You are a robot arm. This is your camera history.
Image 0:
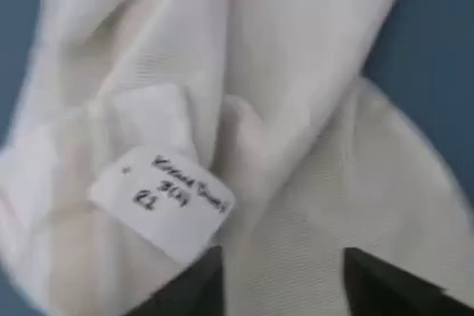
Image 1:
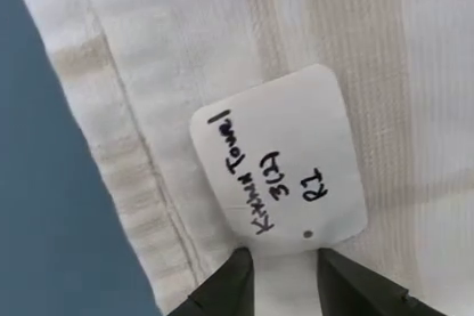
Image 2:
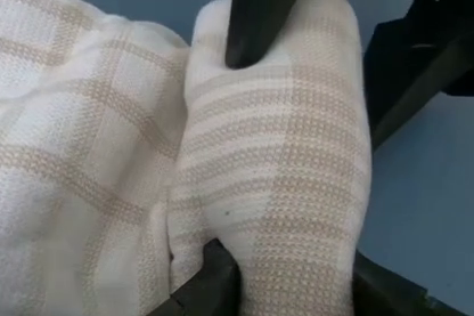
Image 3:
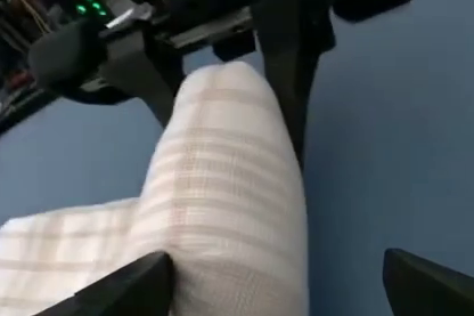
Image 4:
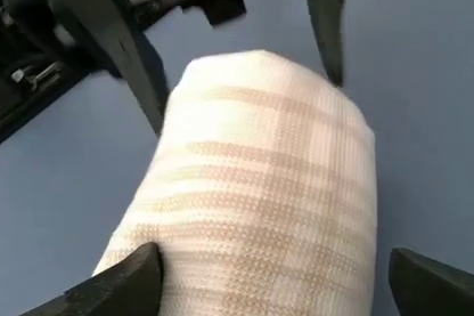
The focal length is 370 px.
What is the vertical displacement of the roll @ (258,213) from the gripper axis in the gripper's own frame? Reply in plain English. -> The gripper's vertical error to the roll @ (258,213), expressed in its own frame, is 19 millimetres up.
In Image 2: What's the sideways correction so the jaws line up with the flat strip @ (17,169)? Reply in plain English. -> Seen from the wrist camera, the flat strip @ (17,169) is offset from the fingertips by 69 millimetres to the left.
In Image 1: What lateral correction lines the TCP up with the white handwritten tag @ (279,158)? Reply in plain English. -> Lining my fingers up with the white handwritten tag @ (279,158) takes a sideways move of 2 millimetres to the left.
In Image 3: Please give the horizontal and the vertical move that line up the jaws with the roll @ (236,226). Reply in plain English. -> To aim the arm at the roll @ (236,226), jog it 14 millimetres to the left and 11 millimetres up.
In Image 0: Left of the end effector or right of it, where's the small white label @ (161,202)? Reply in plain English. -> Measured against the claw, the small white label @ (161,202) lies left.
